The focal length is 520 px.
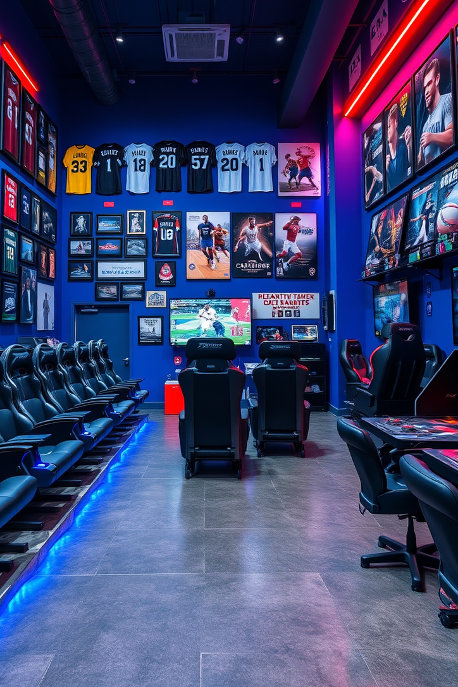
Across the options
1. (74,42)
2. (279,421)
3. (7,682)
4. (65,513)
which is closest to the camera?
(7,682)

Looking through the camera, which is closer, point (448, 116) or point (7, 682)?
point (7, 682)

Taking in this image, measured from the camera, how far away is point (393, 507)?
293cm

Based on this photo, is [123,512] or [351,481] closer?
[123,512]

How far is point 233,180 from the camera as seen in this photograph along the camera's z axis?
32.9ft

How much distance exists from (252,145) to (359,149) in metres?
2.15

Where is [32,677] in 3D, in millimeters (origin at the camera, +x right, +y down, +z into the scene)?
(-745, 1259, 2011)

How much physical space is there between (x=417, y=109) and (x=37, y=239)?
5.89 meters

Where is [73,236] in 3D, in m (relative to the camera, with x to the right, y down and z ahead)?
(-3.03, -2.09, 9.93)

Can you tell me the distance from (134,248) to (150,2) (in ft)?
13.6

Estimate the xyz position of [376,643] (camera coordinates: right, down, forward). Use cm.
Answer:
(62, 126, 233)

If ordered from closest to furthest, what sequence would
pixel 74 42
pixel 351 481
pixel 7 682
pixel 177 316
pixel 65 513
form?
pixel 7 682 < pixel 65 513 < pixel 351 481 < pixel 74 42 < pixel 177 316

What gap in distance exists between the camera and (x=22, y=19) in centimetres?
761

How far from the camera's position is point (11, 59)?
716cm

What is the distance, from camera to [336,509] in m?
4.17

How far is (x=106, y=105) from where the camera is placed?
10.0 metres

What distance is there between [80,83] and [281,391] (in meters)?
7.82

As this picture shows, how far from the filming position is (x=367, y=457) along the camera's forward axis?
295 centimetres

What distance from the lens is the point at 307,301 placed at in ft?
33.1

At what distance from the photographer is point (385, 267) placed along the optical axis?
7044 millimetres

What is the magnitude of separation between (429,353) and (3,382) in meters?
4.44

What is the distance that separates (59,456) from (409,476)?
8.25 ft

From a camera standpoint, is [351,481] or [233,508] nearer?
[233,508]
